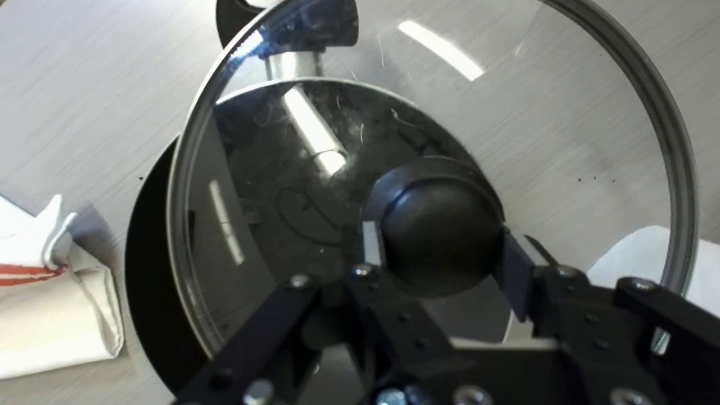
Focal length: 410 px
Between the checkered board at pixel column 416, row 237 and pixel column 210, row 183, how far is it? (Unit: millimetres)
not visible
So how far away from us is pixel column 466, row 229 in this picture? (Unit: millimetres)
154
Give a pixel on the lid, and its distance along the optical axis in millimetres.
column 269, row 169, 197 millimeters
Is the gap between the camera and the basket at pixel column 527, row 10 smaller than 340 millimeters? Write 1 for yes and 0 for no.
can't see any basket
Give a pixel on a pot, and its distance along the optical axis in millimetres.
column 154, row 269, 270 millimeters
